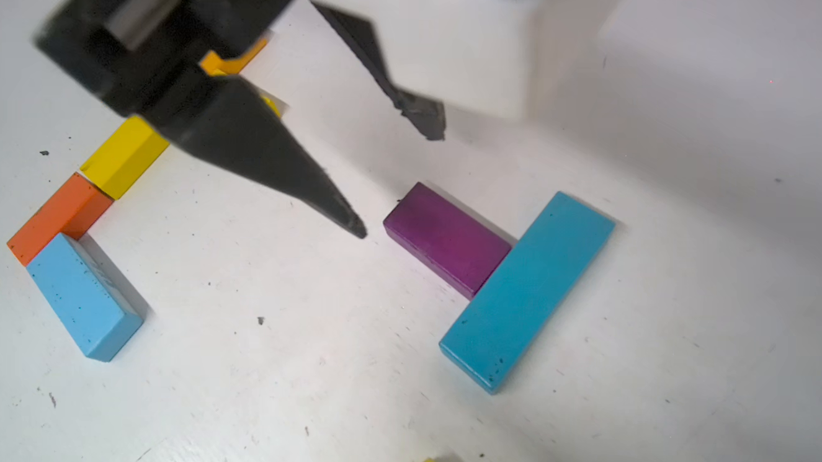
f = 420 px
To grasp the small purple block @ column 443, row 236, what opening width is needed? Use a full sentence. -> The width across the small purple block @ column 443, row 236 works out to 3.1 cm.
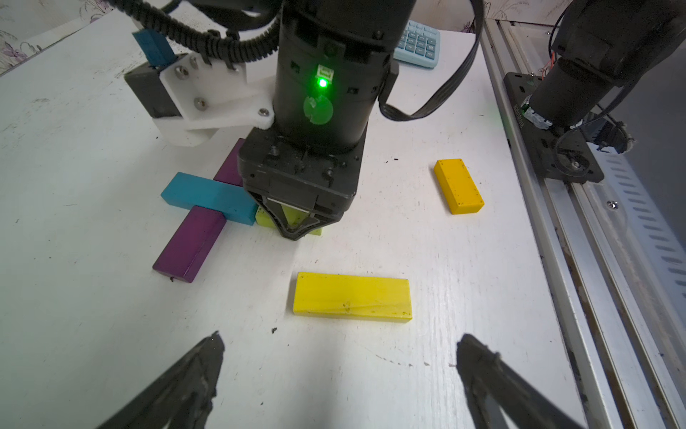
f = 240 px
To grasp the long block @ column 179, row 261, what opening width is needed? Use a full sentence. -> The width across the long block @ column 179, row 261 works out to 3.2 cm.
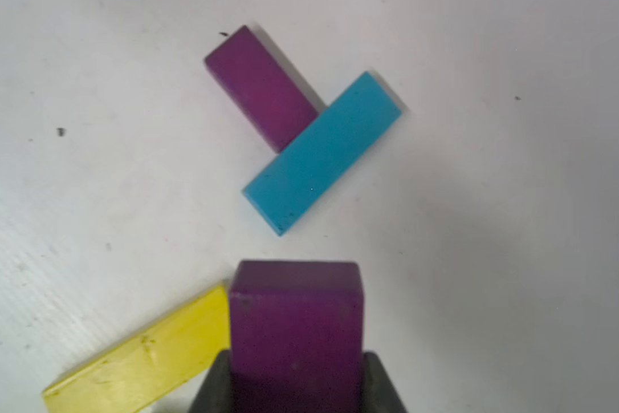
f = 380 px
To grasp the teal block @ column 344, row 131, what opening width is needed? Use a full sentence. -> The width across the teal block @ column 344, row 131 works out to 2.9 cm.
